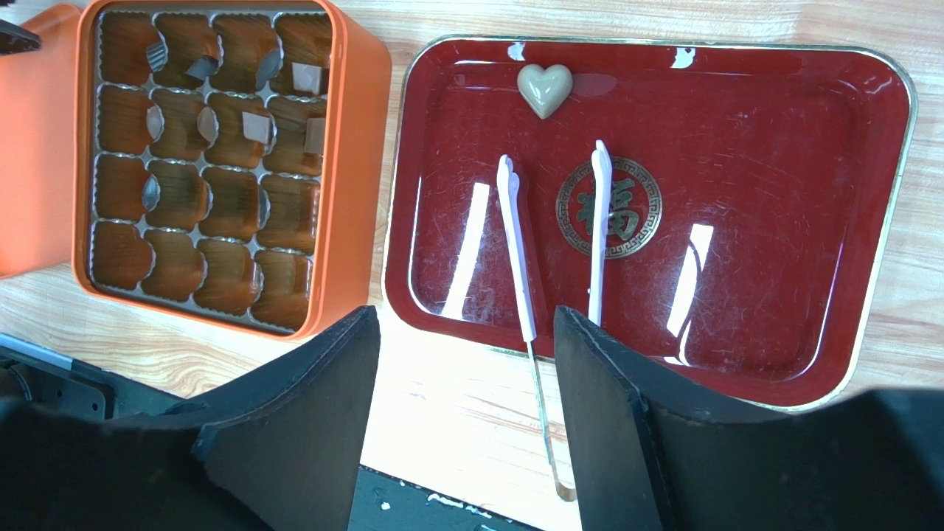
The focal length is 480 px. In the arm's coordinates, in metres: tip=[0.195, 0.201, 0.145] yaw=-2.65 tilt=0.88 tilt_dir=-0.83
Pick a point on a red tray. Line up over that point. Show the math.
Red tray: at (755, 133)
Where the gripper would land: (533, 285)
Offset right in the picture ≈ 0.112 m
Offset up in the picture ≈ 0.076 m
Picture right, in the arm's axes = (cos(yaw), sin(yaw)) = (cos(-2.65), sin(-2.65)) = (-0.882, -0.472)
Picture up, in the arm's axes = (-sin(yaw), cos(yaw)) = (0.472, -0.882)
Move = offset right · picture right + offset up · picture up = 0.112 · (-0.882, -0.472) + 0.076 · (0.472, -0.882) = (-0.063, -0.120) m
Goal = tip + move = (0.195, 0.201) + (-0.063, -0.120) = (0.132, 0.081) m
Length of the move = √((-0.063)² + (-0.120)²) = 0.136 m
Lined up to begin with (within 0.02 m)? 0.136 ≥ 0.02, so no
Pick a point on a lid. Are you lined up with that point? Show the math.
Lid: at (37, 72)
Where the gripper would land: (533, 285)
Offset right in the picture ≈ -0.392 m
Offset up in the picture ≈ 0.164 m
Picture right, in the arm's axes = (cos(yaw), sin(yaw)) = (cos(-2.65), sin(-2.65)) = (-0.882, -0.472)
Picture up, in the arm's axes = (-sin(yaw), cos(yaw)) = (0.472, -0.882)
Move = offset right · picture right + offset up · picture up = -0.392 · (-0.882, -0.472) + 0.164 · (0.472, -0.882) = (0.423, 0.040) m
Goal = tip + move = (0.195, 0.201) + (0.423, 0.040) = (0.618, 0.241) m
Length of the move = √(0.423² + 0.040²) = 0.425 m
Lined up (within 0.02 m)? 0.425 ≥ 0.02, so no
